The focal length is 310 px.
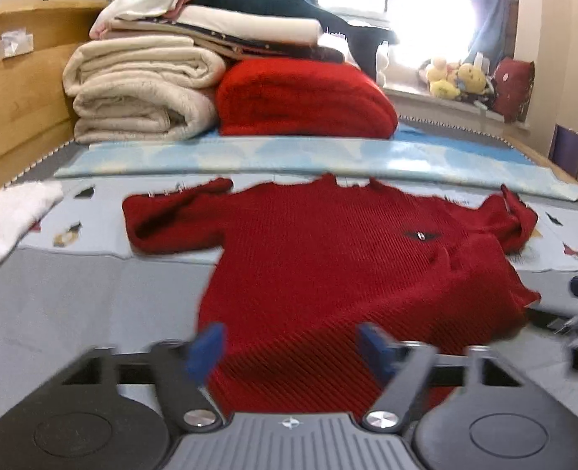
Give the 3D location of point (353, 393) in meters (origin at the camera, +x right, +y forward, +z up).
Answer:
(0.055, 0.239, -0.135)

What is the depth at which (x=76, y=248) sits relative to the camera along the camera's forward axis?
0.465 meters

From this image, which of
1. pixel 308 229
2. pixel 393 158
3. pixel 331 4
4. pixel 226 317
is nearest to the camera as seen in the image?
pixel 226 317

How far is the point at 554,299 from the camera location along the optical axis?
1.322ft

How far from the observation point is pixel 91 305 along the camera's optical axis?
36.4cm

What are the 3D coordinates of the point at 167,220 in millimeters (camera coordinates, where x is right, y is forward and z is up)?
(-210, 516, 27)

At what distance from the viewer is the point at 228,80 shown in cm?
88.6

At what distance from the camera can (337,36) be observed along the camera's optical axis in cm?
97.9

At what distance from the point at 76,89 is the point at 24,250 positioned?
77.0cm

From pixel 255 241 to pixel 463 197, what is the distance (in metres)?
0.555

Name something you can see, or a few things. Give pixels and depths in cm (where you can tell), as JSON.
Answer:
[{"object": "white cloth", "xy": [6, 220]}, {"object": "red blanket", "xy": [302, 99], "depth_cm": 90.0}, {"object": "red knitted sweater", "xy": [335, 266], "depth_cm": 43.8}]

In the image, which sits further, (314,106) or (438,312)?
(314,106)

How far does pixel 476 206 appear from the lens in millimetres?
668

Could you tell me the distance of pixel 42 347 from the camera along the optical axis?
11.46 inches

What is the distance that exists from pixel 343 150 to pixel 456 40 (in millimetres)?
1809

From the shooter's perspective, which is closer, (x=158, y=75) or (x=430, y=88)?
(x=158, y=75)

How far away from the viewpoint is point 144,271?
0.431 metres

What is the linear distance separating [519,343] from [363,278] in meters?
0.247
